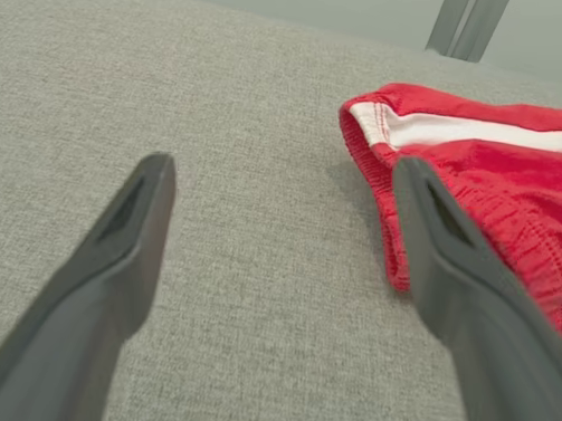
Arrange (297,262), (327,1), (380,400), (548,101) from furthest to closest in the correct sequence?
(327,1) > (548,101) > (297,262) > (380,400)

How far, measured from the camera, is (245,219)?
0.801 ft

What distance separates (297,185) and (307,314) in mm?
70

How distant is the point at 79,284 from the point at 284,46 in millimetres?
327

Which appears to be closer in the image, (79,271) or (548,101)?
(79,271)

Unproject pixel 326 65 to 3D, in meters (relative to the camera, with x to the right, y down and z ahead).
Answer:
(0.031, -0.099, 0.364)

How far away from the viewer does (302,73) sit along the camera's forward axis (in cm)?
34.7

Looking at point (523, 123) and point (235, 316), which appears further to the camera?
point (523, 123)

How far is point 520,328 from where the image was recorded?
0.238ft

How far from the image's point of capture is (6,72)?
29.0 cm

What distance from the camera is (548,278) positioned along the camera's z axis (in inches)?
7.72

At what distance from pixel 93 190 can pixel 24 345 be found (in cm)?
18.2

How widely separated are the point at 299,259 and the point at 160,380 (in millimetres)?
75

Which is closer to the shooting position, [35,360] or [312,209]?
[35,360]

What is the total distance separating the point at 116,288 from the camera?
0.08 meters

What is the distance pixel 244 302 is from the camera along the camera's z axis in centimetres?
21.6

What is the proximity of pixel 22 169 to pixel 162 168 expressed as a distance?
17.2cm

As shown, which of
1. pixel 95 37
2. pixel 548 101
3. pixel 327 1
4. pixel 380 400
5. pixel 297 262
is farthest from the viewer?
pixel 327 1

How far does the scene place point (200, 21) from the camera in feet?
1.26

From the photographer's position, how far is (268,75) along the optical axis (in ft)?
1.10

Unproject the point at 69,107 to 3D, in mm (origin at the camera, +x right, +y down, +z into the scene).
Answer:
(-110, -54, 277)

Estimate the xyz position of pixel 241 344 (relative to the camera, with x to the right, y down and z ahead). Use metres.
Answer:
(-0.014, 0.048, 0.204)

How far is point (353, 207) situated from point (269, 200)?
4.0 cm
